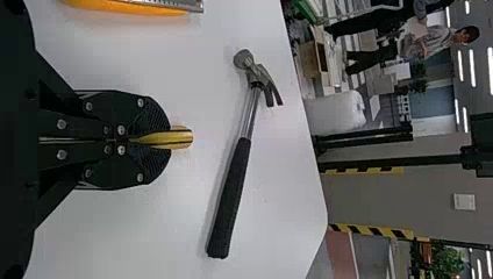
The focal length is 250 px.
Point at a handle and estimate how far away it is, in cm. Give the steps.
Pixel: (218, 247)
Edge pixels: (216, 257), (243, 138)
Size in pixels = sqrt((243 - 216)^2 + (257 - 138)^2) = 122 px
Actual size ≈ 13.2 cm
Depth = focal length * actual size / size in pixels = 250 * 13.2 / 122 = 27.0 cm
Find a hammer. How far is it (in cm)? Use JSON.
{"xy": [261, 83], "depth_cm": 34.3}
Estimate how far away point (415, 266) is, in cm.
772.3
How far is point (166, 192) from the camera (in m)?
0.226
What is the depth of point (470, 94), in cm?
857.3
